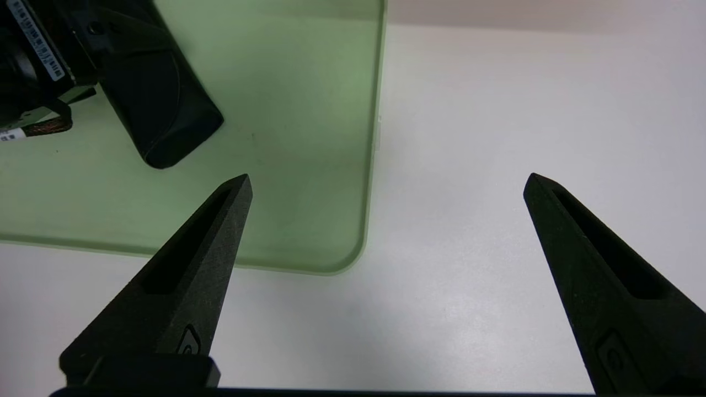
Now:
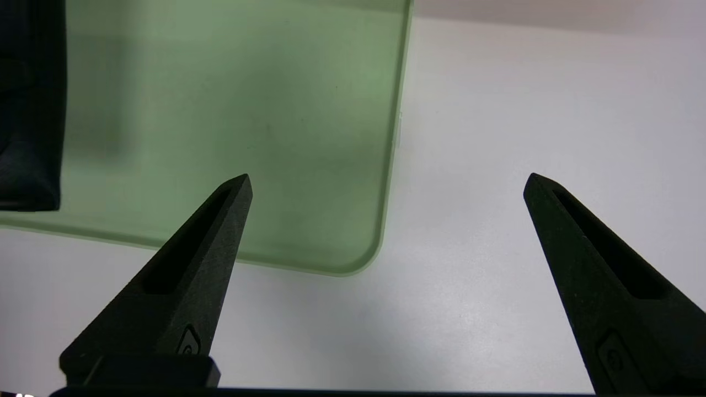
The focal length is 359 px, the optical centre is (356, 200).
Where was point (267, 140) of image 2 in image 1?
[252, 148]
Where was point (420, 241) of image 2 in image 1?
[403, 239]
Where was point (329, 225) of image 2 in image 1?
[315, 227]
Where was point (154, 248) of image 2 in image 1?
[147, 255]
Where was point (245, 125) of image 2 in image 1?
[231, 134]
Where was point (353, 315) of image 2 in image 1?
[342, 313]
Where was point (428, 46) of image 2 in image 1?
[404, 51]
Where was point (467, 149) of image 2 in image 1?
[445, 148]
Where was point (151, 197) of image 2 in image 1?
[142, 207]
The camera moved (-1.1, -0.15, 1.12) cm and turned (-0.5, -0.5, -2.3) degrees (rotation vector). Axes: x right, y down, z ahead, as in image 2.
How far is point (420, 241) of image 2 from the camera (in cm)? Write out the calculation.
Match in image 1: (403, 239)
Lens distortion: small
Without the rotation = (403, 239) rotated by (0.5, 0.5, 2.3) degrees = (405, 238)
Shift in x = 405 - 420 = -15 px
Pixels from centre = 405 - 356 = 49 px
Depth = (focal length * move right - pixels from centre * move ahead) / shift = (359 * (-1.1) - 49 * 1.12) / (-15) = (-394.9 - 54.88) / (-15) = -449.78 / (-15) = 30.0 cm
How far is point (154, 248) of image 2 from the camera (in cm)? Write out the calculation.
Match in image 1: (147, 255)
Lens distortion: small
Without the rotation = (147, 255) rotated by (0.5, 0.5, 2.3) degrees = (149, 243)
Shift in x = 149 - 154 = -5 px, too small to triangulate
Depth ~ 30.9 cm
